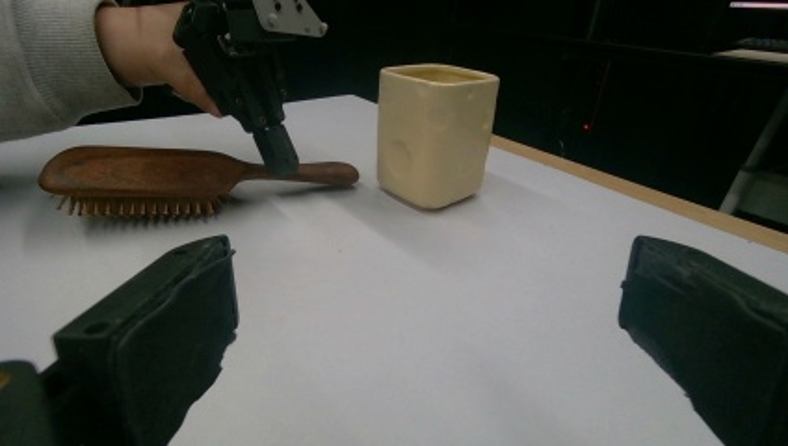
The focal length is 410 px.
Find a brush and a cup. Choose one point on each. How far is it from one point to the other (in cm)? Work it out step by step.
Brush: at (114, 181), depth: about 29.8 cm
Cup: at (435, 97), depth: about 30.5 cm
Gap across the image: about 24.8 cm
Depth gap = 30.5 - 29.8 = 0.7 cm
Distance = sqrt(gap across the image^2 + depth gap^2) = sqrt(24.8^2 + 0.7^2) = 24.8 cm
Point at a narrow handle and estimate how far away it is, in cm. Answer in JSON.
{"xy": [331, 173], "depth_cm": 37.4}
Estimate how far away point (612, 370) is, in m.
0.215
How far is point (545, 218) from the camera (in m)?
0.361
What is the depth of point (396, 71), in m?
0.353
